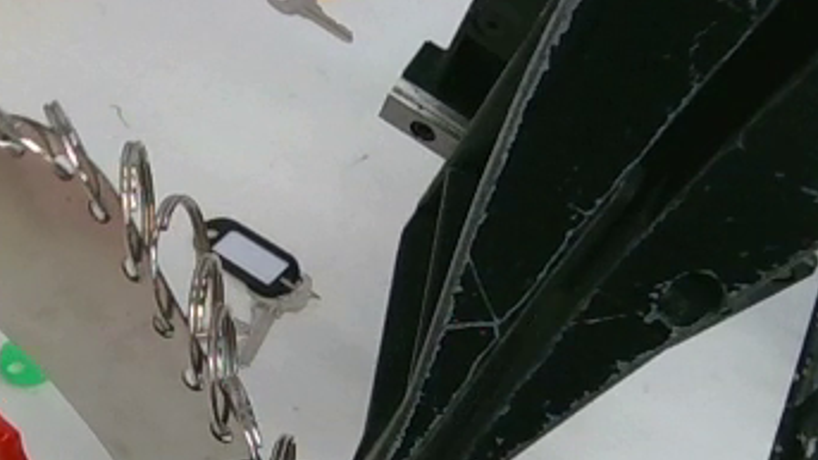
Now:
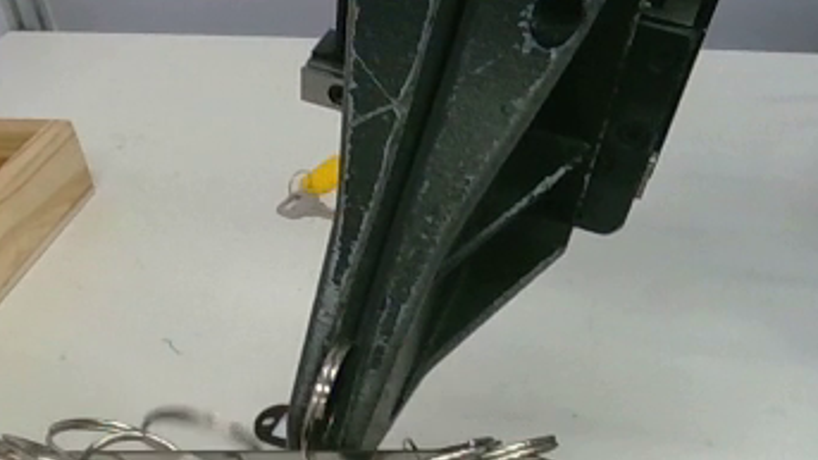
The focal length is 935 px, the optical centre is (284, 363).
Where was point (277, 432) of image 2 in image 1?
[221, 248]
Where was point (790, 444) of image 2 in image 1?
[720, 412]
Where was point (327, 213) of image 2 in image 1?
[322, 19]
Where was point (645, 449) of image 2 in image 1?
hidden
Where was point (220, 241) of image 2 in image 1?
[197, 12]
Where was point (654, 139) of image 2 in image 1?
moved
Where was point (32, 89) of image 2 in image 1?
out of view
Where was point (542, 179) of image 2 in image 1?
moved
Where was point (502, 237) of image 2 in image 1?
moved
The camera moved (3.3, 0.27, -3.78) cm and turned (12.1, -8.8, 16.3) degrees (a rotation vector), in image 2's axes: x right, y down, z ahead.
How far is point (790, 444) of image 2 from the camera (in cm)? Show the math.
Match in image 1: (720, 412)
Lens distortion: small
Without the rotation = (720, 412) rotated by (-12.1, 8.8, -16.3) degrees = (945, 464)
Parallax in x = 945 - 790 = 155 px
Pixels from centre = 945 - 284 = 661 px
Depth = (focal length · move right - pixels from centre · move ahead) / parallax = (935 · 3.3 - 661 · (-3.78)) / 155 = (3085.5 - (-2498.58)) / 155 = 5584.08 / 155 = 36.0 cm
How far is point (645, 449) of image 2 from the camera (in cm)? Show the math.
Match in image 1: hidden, so can't triangulate
Depth by eye ≈ 37.6 cm
